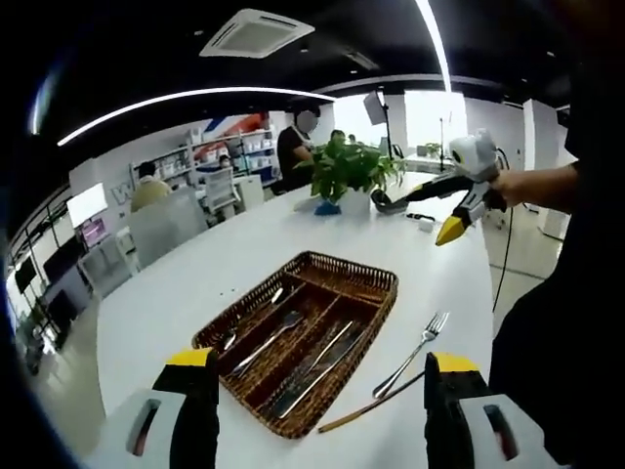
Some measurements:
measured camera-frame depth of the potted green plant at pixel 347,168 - 69 cm
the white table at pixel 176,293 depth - 51 cm
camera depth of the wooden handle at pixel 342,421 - 21 cm
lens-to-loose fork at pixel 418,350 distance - 30 cm
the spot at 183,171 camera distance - 338 cm
